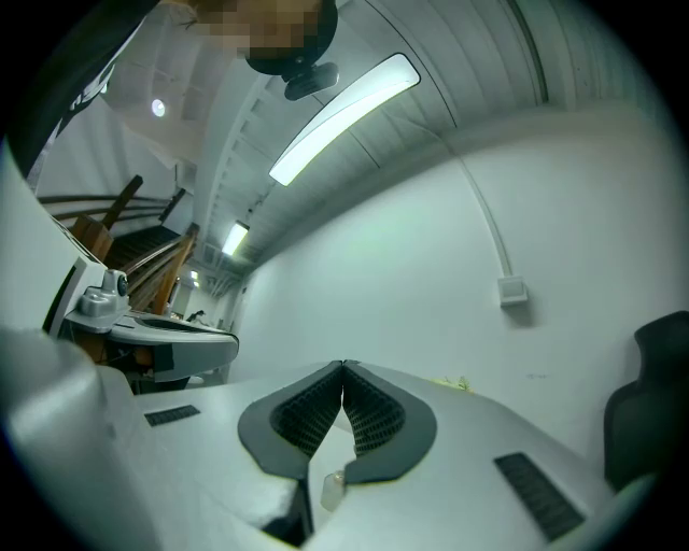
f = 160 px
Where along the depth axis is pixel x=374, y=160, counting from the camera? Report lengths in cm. Around 127.9 cm.
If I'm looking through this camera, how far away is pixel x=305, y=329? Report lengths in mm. Roughly 1090 mm from the viewpoint.
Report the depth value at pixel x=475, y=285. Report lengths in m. About 0.511 m.
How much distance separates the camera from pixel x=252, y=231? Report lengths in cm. I'd estimate 239.0 cm.
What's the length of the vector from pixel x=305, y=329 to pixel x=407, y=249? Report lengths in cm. Straight line: 85.2 cm.
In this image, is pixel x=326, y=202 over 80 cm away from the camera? yes
